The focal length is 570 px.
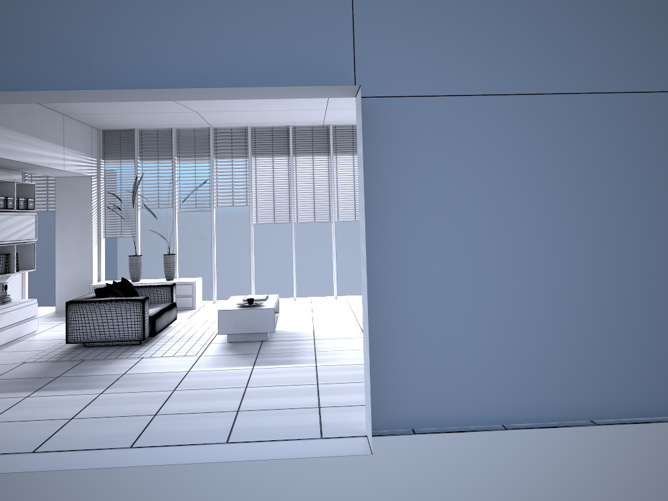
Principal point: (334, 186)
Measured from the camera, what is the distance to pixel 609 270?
3.93 meters

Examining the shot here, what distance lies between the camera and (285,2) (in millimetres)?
3916

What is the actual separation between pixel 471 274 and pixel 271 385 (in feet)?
6.88

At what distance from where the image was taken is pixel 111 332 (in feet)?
21.4

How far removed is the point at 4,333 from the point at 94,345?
3.69ft

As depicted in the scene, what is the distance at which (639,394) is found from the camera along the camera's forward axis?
389cm

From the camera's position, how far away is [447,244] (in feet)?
12.7

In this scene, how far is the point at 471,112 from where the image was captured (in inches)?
155

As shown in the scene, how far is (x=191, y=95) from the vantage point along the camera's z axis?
3697 mm

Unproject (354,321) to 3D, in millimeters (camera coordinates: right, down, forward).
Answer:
(277, 1825, 7752)

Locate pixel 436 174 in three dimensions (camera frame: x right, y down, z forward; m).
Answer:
(0.69, -0.08, 3.90)

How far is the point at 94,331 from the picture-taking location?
21.4 feet

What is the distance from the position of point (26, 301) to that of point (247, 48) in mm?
5409

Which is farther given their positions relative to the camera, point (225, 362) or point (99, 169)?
point (99, 169)

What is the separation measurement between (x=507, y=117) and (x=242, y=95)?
5.92 feet

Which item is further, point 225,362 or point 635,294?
point 225,362

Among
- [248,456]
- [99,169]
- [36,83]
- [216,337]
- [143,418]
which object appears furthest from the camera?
[99,169]

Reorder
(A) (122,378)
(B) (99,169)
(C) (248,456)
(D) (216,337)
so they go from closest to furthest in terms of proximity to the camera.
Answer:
(C) (248,456) < (A) (122,378) < (D) (216,337) < (B) (99,169)

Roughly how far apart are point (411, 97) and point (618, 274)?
6.10 feet

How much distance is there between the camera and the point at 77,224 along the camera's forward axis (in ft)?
31.3

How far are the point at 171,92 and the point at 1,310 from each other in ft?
15.6

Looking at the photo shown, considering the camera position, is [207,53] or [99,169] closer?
[207,53]

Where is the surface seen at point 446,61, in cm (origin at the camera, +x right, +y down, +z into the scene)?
(77, -86, 395)
